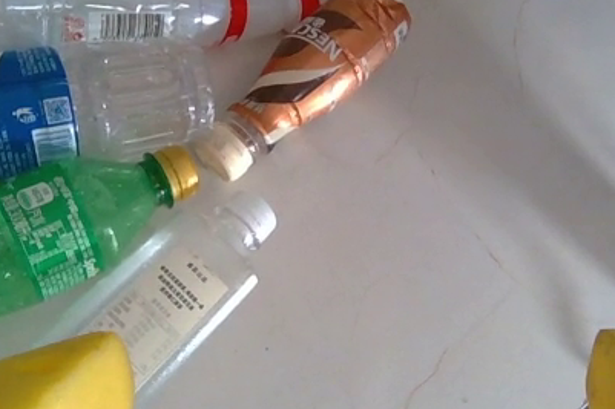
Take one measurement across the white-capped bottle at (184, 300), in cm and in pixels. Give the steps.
True size ~ 5.2 cm
Edges: (135, 251), (213, 329)
Apparent size = sqrt((213 - 135)**2 + (329 - 251)**2) = 110 px
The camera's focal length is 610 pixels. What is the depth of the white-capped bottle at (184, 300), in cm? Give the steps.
Depth = focal length * true size / apparent size = 610 * 5.2 / 110 = 28.8 cm
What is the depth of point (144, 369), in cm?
26.2
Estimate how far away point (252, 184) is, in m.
0.38
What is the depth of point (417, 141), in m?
0.44
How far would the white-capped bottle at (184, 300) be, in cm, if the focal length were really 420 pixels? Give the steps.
Depth = focal length * true size / apparent size = 420 * 5.2 / 110 = 19.9 cm
